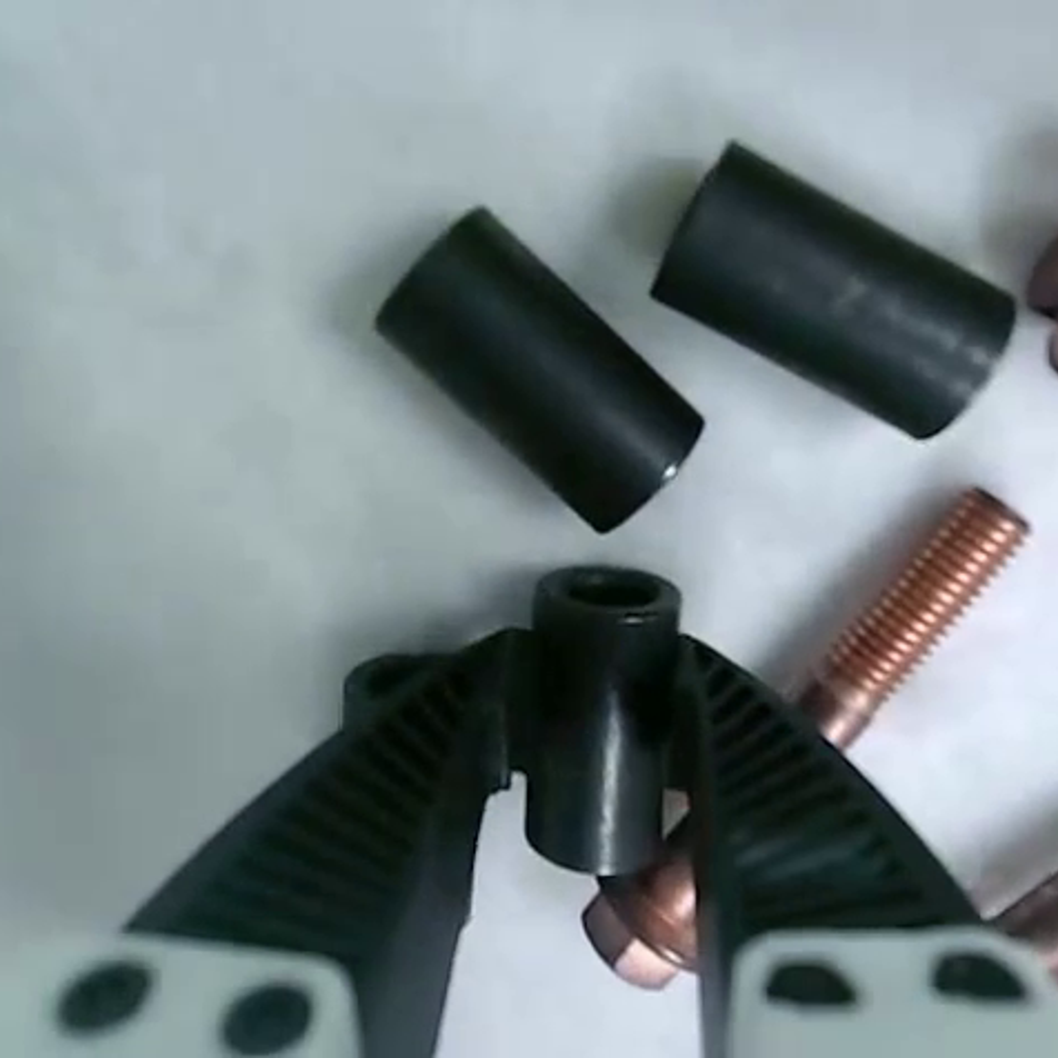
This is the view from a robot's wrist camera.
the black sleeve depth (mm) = 109
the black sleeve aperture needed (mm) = 16
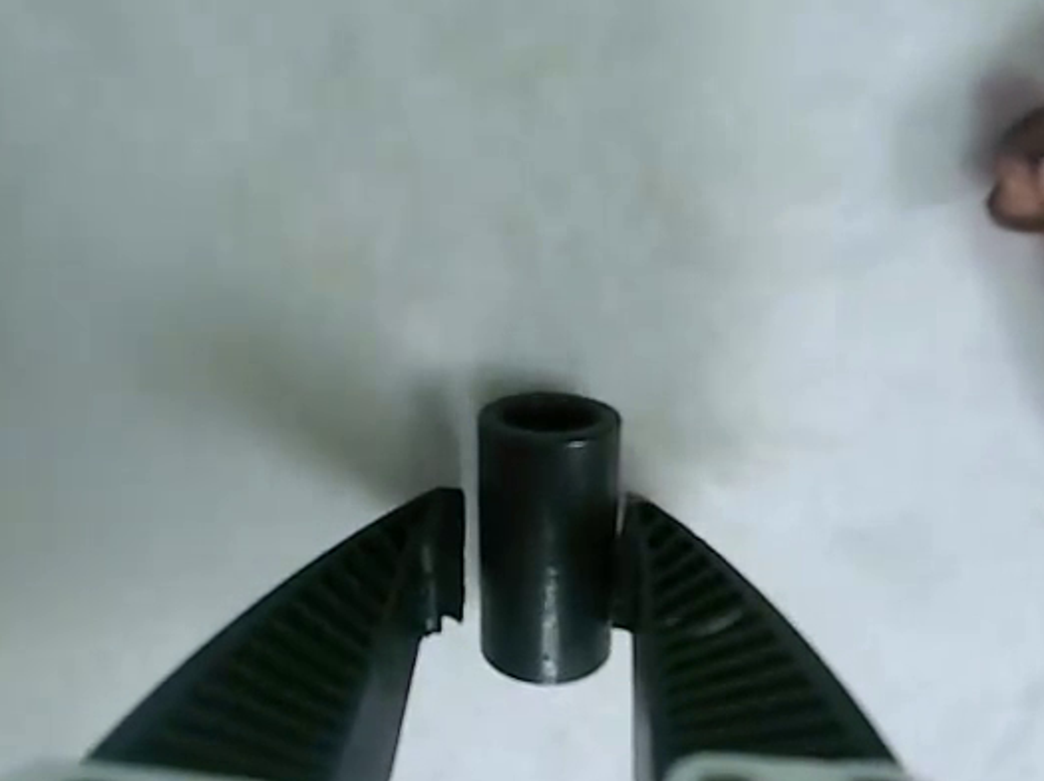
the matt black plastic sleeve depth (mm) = 113
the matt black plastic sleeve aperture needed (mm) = 18
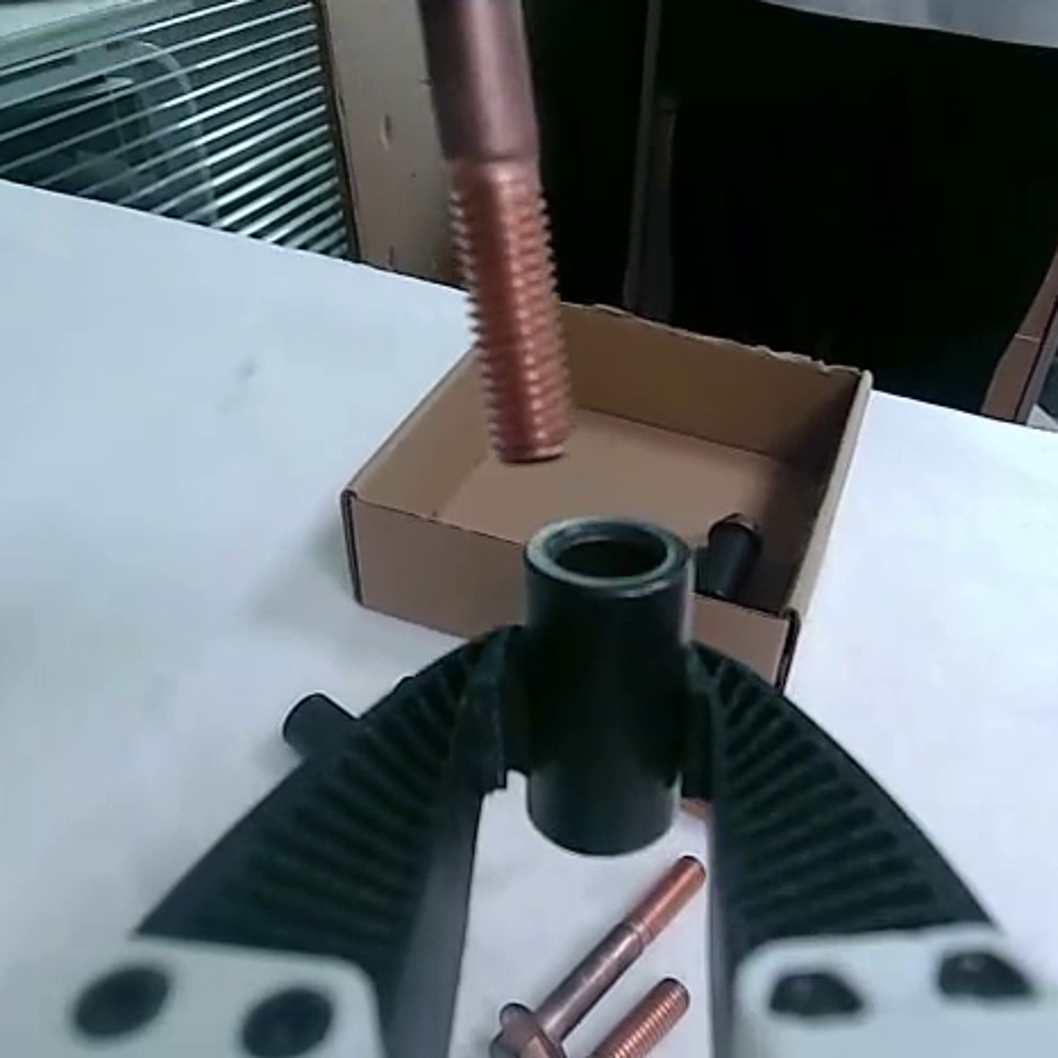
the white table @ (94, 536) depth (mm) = 380
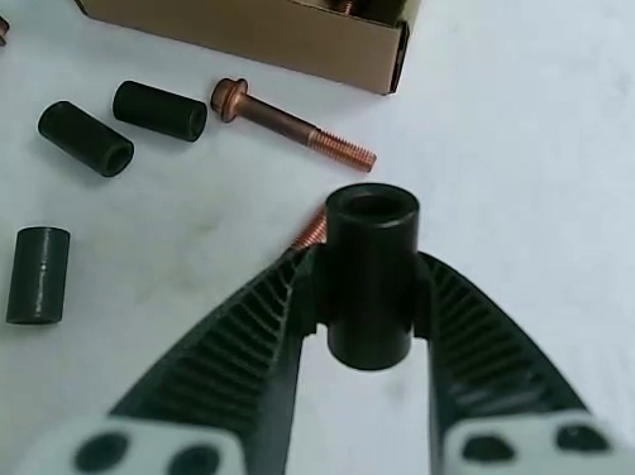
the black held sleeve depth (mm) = 119
